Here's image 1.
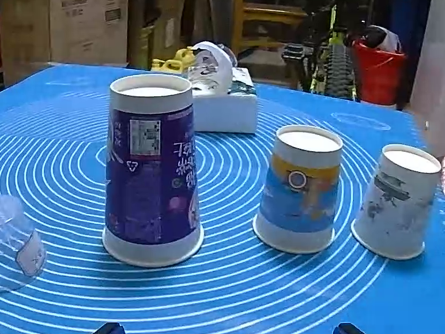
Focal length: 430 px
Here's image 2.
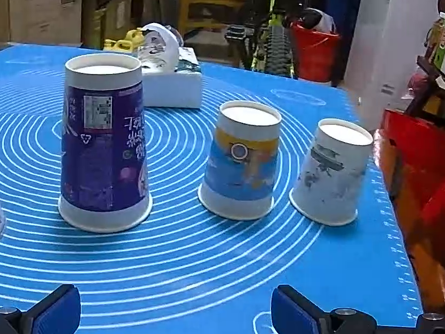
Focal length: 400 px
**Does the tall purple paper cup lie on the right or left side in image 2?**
Left

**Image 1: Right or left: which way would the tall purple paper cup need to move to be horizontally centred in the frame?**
Right

